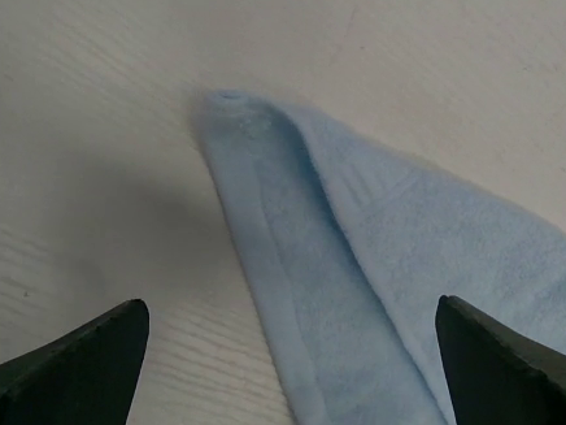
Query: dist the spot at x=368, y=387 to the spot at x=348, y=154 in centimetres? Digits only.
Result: 10.5
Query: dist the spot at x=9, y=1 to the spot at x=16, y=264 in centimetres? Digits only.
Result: 8.5
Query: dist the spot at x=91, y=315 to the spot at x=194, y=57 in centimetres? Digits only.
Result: 10.0
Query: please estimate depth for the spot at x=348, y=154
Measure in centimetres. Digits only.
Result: 20.7
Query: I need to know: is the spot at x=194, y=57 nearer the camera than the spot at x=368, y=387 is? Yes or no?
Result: yes
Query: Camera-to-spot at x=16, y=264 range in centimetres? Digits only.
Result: 17.8
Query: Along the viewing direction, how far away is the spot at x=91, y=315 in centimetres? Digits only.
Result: 18.7
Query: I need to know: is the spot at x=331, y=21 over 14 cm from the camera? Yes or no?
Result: yes
